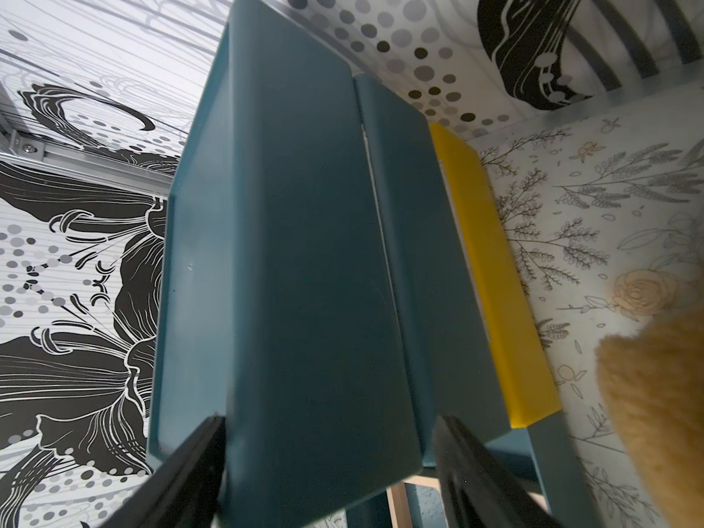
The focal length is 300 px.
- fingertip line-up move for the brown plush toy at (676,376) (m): right by 0.104 / up by 0.020
